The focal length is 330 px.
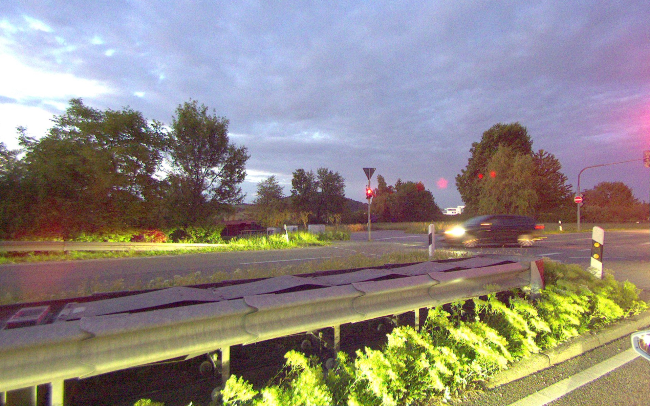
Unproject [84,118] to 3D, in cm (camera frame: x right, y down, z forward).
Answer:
(-1040, -360, 1428)

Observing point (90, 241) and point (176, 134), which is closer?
point (90, 241)

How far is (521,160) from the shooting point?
1267 inches

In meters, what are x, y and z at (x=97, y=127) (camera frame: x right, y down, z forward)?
(-9.85, -3.20, 14.28)

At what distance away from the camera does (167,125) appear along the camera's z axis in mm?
15948

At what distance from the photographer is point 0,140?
27003mm

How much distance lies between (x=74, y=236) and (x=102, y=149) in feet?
12.7

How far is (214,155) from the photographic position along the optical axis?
17380 millimetres

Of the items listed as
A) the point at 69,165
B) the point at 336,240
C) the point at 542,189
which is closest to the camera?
the point at 69,165

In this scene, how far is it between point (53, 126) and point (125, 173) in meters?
4.42

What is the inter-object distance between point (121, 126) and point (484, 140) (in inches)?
1481

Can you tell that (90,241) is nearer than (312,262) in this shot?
No

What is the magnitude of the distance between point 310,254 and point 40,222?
11.7m

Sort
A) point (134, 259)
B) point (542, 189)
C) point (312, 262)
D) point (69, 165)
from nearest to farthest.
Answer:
point (312, 262), point (134, 259), point (69, 165), point (542, 189)

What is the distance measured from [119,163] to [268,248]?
7.81m

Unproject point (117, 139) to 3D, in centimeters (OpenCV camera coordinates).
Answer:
(-959, -289, 1523)

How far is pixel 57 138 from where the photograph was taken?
49.3 feet

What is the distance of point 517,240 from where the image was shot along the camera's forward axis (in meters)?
15.1

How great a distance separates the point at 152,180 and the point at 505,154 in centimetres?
3220

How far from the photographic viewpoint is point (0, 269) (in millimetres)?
9469

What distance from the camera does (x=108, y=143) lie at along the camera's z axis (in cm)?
1466

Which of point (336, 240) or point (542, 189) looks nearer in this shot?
point (336, 240)

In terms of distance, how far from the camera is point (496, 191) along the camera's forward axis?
33390 millimetres
